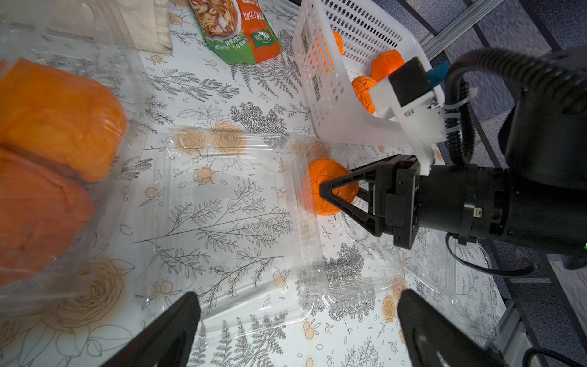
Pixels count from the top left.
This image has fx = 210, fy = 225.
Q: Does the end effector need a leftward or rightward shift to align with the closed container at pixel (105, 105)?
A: left
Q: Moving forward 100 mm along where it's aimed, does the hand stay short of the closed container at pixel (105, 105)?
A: No.
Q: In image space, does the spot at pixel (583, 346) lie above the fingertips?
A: No.
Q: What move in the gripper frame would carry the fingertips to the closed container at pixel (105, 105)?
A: Left by 121 mm, up by 70 mm, forward by 74 mm.
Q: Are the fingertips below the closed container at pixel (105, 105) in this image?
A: Yes.
